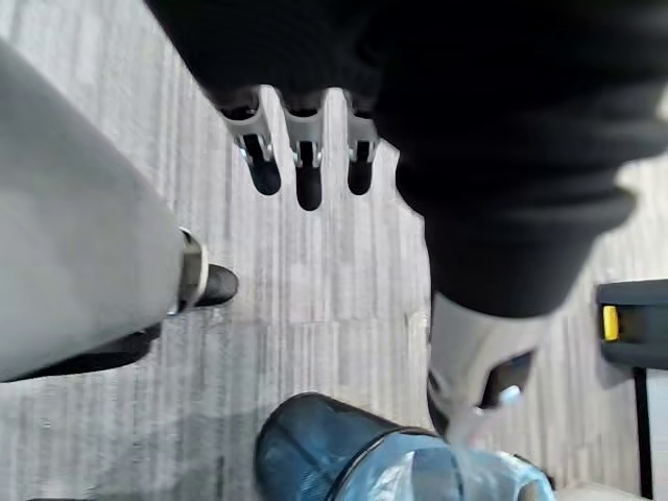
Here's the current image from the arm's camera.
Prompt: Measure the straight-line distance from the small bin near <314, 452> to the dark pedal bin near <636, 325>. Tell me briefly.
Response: Just about 121.8 centimetres.

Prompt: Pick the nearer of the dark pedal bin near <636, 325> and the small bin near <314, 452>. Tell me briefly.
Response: I'd say the small bin.

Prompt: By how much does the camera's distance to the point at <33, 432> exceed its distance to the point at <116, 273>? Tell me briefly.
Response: Depth difference is 23.2 centimetres.

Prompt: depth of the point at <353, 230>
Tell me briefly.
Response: It's about 63.6 centimetres away.

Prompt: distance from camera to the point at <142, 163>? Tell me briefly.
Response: The point at <142, 163> sits about 46.0 centimetres away.

